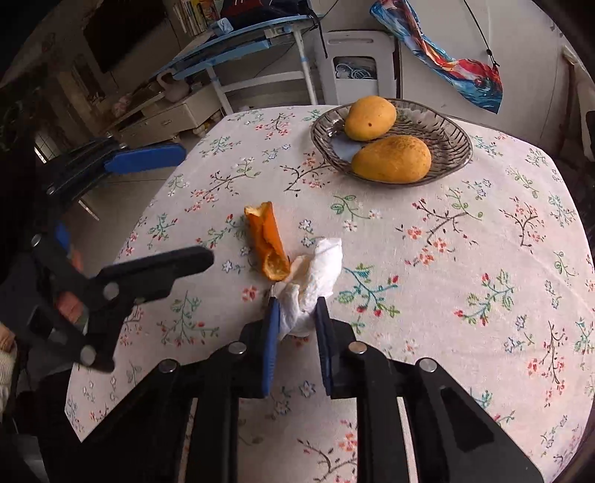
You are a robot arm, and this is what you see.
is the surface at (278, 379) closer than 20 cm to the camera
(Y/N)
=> Y
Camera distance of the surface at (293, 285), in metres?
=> 0.118
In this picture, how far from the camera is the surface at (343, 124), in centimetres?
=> 21.4
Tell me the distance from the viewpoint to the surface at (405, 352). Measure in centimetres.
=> 10.3
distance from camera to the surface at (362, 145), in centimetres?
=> 19.6
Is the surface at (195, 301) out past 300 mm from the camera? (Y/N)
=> N
